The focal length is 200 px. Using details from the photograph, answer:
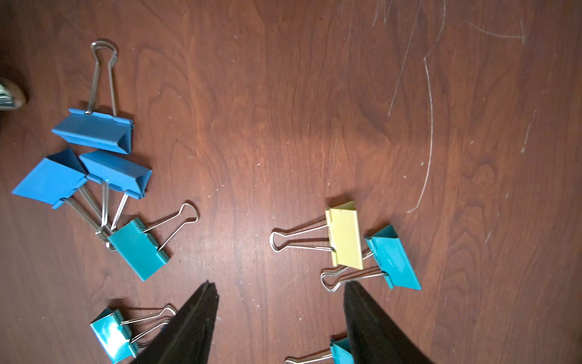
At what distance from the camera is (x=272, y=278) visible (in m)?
0.206

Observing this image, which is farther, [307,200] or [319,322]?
[319,322]

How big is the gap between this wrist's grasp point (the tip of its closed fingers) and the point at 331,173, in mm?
110

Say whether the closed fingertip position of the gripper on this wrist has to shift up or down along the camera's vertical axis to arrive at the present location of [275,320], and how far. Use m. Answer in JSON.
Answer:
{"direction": "down", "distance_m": 0.089}

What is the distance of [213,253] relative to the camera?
8.03 inches

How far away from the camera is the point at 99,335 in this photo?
0.212 meters

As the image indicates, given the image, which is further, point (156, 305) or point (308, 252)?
point (156, 305)

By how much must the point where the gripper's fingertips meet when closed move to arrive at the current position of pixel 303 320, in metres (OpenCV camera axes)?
(0.022, 0.088, 0.119)

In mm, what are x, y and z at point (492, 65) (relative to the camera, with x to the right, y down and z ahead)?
(162, -81, 156)

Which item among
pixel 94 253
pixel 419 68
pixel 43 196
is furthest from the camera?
pixel 94 253

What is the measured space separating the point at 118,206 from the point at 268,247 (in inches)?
5.65

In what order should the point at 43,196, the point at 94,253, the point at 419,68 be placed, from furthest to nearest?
1. the point at 94,253
2. the point at 43,196
3. the point at 419,68

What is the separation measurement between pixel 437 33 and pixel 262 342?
1.021 feet

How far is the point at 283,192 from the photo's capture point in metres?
0.186

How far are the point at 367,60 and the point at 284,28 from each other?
6.8 cm

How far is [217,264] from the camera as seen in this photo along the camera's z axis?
0.677ft

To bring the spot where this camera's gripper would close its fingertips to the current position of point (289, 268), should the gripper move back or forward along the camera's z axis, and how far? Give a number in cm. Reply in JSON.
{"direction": "forward", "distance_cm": 10.7}

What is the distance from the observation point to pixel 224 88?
0.559 feet

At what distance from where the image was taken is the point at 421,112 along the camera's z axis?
16.6 cm

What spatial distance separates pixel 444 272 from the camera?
0.193 meters

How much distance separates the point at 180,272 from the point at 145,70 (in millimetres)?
180

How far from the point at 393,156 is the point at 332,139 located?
2.11 inches

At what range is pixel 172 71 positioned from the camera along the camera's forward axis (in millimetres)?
170

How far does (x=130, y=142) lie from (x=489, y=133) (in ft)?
0.998

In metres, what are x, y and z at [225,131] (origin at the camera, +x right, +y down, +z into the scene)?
(-0.050, -0.038, 0.178)

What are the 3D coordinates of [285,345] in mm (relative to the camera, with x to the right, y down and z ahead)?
(4, 169, 223)

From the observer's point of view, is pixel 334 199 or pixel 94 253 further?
pixel 94 253
